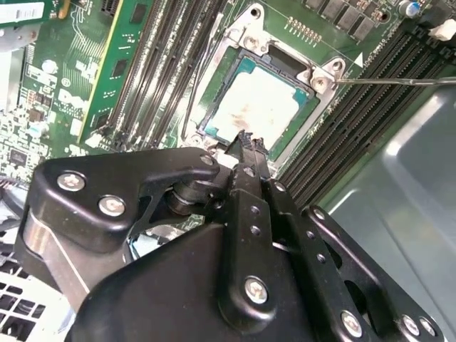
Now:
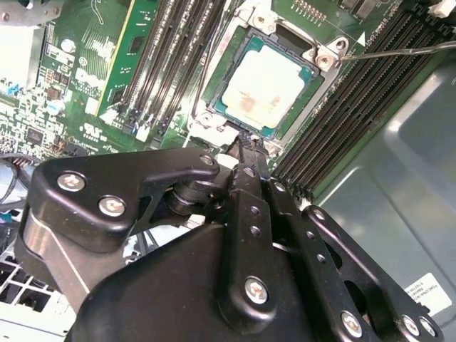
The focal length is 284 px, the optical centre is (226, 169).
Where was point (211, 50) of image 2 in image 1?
[201, 71]
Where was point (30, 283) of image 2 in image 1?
[15, 309]
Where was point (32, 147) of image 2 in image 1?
[16, 168]
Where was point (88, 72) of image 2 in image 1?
[72, 93]
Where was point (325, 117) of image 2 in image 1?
[322, 139]
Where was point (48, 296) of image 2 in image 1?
[33, 324]
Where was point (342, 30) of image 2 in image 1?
[338, 51]
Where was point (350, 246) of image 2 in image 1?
on the gripper
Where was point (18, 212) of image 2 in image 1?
[5, 232]
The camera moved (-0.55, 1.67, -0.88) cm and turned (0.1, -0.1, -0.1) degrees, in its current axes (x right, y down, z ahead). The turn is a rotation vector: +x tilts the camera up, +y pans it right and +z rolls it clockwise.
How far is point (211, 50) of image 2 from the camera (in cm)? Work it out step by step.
Match in image 1: (201, 71)
Lens distortion: small
Without the rotation = (201, 71) rotated by (-0.1, 0.1, 0.1) degrees = (202, 72)
Shift in y = 72 - 50 = 22 px
Pixels from centre = 72 - 169 = -97 px
Depth = (focal length * move down - pixels from centre * move ahead) / shift = (284 * 1.67 - (-97) * (-0.88)) / 22 = (474.28 - 85.36) / 22 = 388.92 / 22 = 17.7 cm
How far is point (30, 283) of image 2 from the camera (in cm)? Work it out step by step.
Match in image 1: (15, 309)
Lens distortion: small
Without the rotation = (15, 309) rotated by (-0.1, 0.1, 0.1) degrees = (15, 309)
Shift in y = 309 - 283 = 26 px
Pixels from centre = 309 - 169 = 140 px
Depth = (focal length * move down - pixels from centre * move ahead) / shift = (284 * 1.67 - 140 * (-0.88)) / 26 = (474.28 - (-123.2)) / 26 = 597.48 / 26 = 23.0 cm
